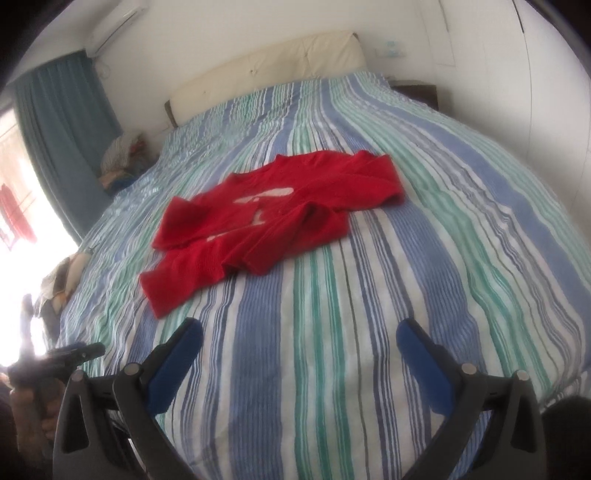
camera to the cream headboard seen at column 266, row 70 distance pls 124.9 centimeters
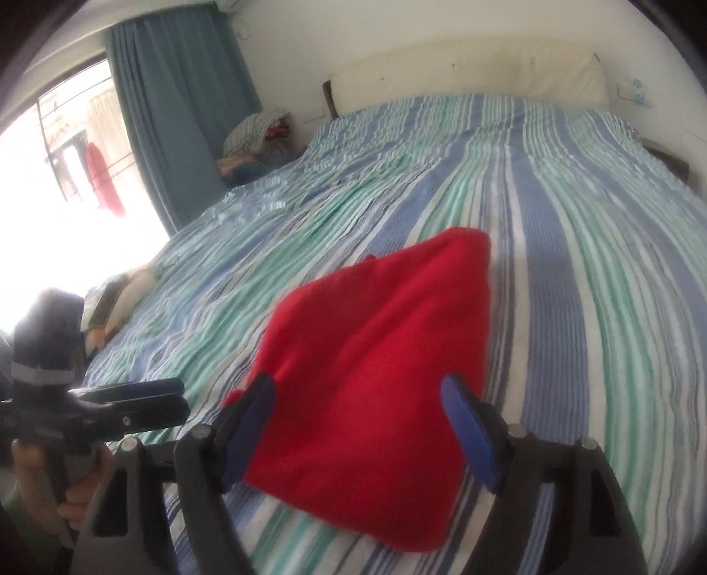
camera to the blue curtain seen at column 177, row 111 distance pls 123.1 centimeters
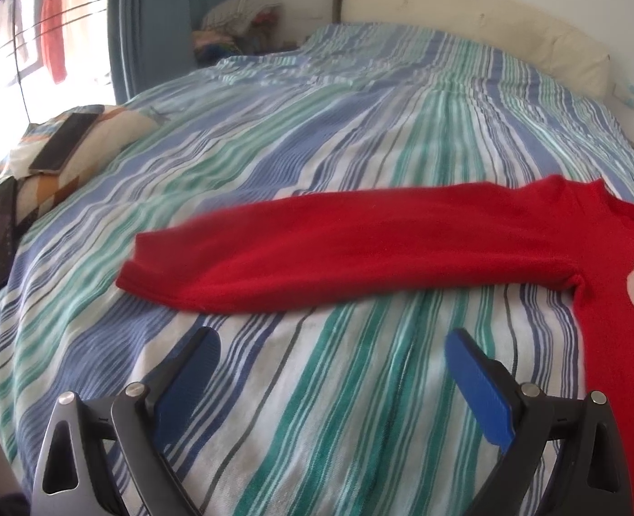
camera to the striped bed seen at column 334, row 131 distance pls 31.7 centimeters
